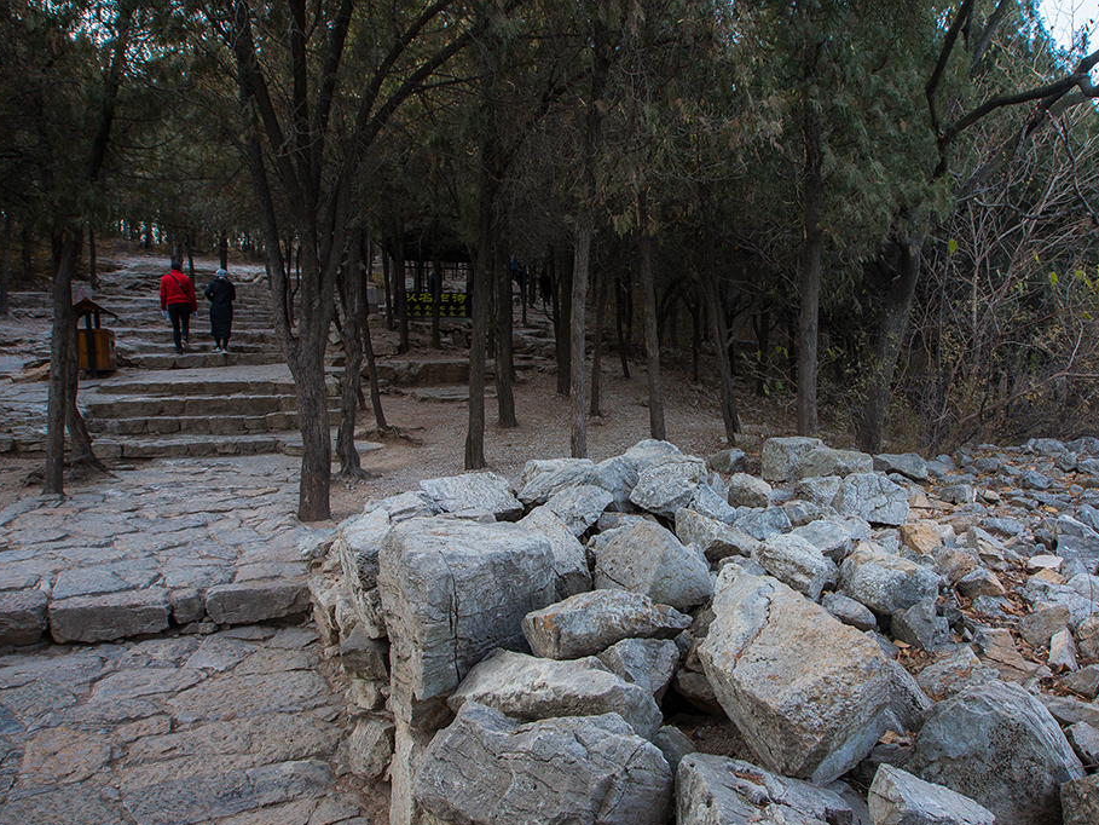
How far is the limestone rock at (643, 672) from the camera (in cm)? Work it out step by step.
Endpoints: (603, 651), (667, 688)
Real span ≈ 26.5 cm
Span in the image = sqrt((667 - 603)^2 + (688 - 651)^2) = 74 px
Focal length ≈ 800 px
Depth = focal length * real span / span in the image = 800 * 26.5 / 74 = 286.5 cm
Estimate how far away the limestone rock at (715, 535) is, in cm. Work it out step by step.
Endpoints: (675, 524), (750, 554)
Real span ≈ 39.1 cm
Span in the image = sqrt((750 - 675)^2 + (554 - 524)^2) = 81 px
Depth = focal length * real span / span in the image = 800 * 39.1 / 81 = 386.2 cm
